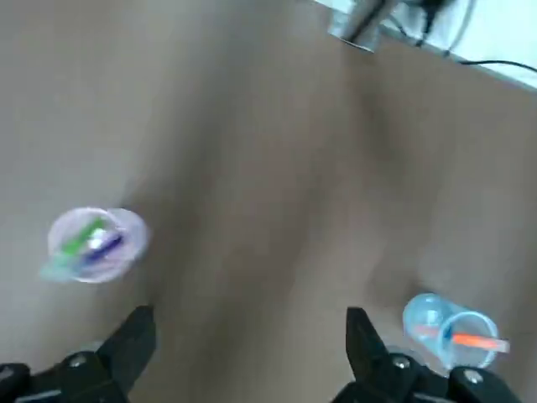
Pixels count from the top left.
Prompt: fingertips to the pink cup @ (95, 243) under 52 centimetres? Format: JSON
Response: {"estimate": true}

